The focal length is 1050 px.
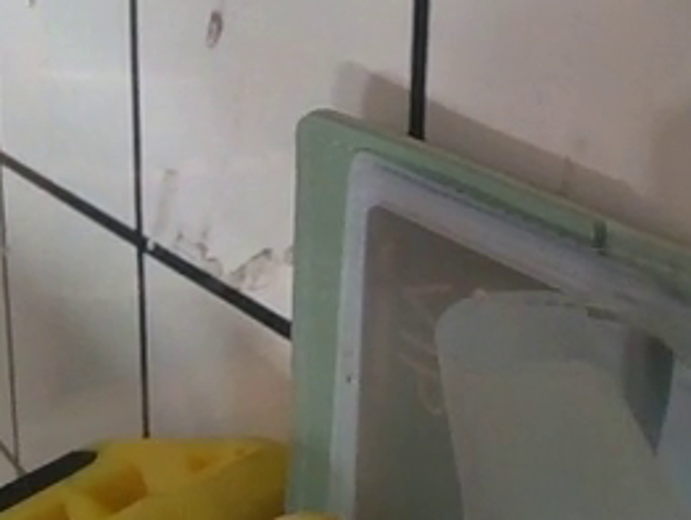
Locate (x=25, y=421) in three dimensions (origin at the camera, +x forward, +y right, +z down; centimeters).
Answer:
(34.1, -9.6, 4.8)

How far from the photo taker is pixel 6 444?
1.187ft

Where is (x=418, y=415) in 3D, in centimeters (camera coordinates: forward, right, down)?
(14.6, 1.0, 2.1)

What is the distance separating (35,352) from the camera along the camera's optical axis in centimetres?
32.1

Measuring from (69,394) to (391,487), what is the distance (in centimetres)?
16.9

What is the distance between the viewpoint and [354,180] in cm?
14.9

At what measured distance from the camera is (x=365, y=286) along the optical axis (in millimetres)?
151

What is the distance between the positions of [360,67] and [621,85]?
0.177ft

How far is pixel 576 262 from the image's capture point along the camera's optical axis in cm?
11.8

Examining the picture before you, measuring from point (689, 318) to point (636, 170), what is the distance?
0.020m

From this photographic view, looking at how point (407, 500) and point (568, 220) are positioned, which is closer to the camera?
point (568, 220)

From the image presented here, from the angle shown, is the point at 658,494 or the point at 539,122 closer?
the point at 658,494

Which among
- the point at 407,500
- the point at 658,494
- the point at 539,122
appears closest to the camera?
the point at 658,494

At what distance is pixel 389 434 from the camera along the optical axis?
0.498 feet

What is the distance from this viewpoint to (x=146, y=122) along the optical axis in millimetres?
231

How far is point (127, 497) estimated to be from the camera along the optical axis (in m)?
0.196

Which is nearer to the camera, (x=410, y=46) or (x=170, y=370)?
(x=410, y=46)

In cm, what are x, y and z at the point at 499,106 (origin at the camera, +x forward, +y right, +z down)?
(13.6, 2.0, -2.0)

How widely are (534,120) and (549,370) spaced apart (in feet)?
0.113

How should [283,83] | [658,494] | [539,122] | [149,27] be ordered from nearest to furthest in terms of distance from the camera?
[658,494], [539,122], [283,83], [149,27]

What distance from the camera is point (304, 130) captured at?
15.7cm

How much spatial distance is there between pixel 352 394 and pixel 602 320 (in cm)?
5.3

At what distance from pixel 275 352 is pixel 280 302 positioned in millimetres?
10
